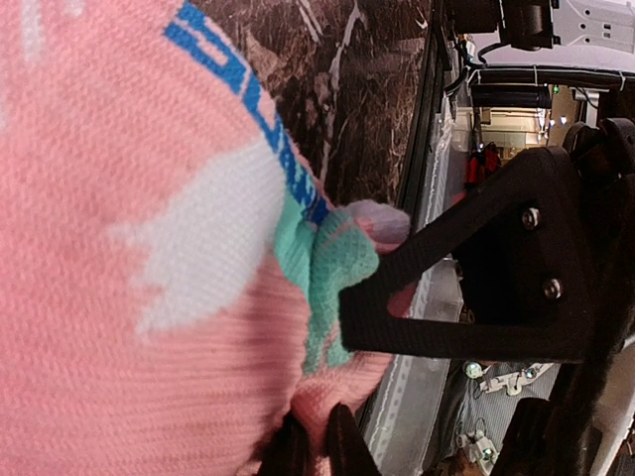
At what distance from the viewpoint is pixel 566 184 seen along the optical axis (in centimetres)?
7.9

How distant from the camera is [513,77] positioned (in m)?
0.576

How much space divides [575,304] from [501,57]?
2.334 feet

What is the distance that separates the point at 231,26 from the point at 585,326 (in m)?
0.125

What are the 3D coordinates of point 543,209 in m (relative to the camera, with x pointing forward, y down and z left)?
(0.082, -0.009, -0.067)

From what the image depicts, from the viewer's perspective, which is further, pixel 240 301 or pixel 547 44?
pixel 547 44

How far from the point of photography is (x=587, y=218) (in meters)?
0.076

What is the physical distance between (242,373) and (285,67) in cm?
8.6

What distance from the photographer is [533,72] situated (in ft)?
1.783

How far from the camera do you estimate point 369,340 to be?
8.6cm

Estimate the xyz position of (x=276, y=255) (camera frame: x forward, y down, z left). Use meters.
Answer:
(0.077, 0.004, 0.007)

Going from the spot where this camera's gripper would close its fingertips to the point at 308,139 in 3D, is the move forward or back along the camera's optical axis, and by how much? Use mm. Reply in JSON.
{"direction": "forward", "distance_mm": 19}

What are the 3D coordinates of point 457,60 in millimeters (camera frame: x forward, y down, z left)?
(373, -232, -193)

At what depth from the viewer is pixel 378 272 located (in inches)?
3.55

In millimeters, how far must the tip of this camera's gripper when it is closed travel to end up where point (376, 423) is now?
135

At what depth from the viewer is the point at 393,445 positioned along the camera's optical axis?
256mm

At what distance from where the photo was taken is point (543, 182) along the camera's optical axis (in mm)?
81

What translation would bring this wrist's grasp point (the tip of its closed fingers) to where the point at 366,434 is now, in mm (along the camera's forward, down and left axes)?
(97, 70, -34)

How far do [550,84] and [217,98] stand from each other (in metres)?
0.770

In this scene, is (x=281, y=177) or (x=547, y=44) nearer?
(x=281, y=177)

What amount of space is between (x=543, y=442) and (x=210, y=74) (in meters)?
0.150

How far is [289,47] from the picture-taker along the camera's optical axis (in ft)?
0.313

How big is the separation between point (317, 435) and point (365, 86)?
0.469ft

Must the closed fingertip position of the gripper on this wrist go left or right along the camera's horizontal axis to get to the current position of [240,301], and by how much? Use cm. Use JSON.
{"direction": "left", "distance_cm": 1.6}

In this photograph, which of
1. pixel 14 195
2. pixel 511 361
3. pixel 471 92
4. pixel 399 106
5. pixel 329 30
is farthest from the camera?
pixel 471 92

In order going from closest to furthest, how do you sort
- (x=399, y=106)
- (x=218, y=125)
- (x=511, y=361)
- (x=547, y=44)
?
(x=218, y=125), (x=511, y=361), (x=399, y=106), (x=547, y=44)

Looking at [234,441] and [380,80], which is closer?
[234,441]
